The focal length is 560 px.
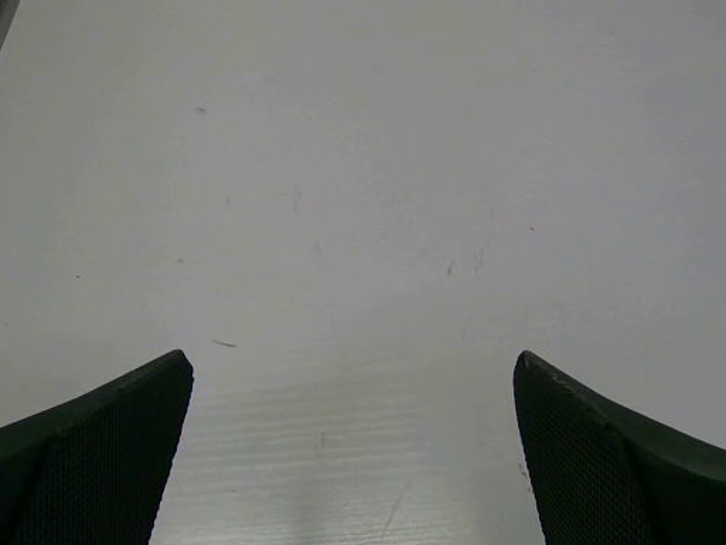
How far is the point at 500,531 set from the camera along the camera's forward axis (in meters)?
0.207

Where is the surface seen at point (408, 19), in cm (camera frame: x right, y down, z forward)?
(3.1, -17.4, 38.8)

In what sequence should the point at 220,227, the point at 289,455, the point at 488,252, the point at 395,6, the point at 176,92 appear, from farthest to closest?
the point at 395,6
the point at 176,92
the point at 220,227
the point at 488,252
the point at 289,455

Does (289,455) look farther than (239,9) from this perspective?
No

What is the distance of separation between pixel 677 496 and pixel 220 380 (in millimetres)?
215

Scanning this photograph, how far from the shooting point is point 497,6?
38.9cm

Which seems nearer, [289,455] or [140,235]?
[289,455]

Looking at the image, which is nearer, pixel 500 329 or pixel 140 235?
pixel 500 329

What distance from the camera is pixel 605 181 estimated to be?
29.5 cm

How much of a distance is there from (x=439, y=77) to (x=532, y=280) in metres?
0.156

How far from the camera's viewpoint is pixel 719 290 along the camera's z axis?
255 millimetres

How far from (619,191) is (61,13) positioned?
0.422 meters

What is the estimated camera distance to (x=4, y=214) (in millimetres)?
321

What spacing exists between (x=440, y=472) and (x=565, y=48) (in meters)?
0.279

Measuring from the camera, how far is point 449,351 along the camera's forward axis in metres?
0.250

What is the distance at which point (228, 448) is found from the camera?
0.235 meters

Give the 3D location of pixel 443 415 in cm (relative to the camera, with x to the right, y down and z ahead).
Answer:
(3.4, 6.1, 23.4)

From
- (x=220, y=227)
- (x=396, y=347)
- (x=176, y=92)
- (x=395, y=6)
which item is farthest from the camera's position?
(x=395, y=6)

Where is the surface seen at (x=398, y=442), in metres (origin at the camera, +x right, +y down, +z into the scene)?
(0.015, 0.071, 0.230)

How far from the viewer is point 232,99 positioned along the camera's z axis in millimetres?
359

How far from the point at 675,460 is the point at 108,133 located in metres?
0.361

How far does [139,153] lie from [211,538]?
0.228 m

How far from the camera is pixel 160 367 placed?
0.128 metres
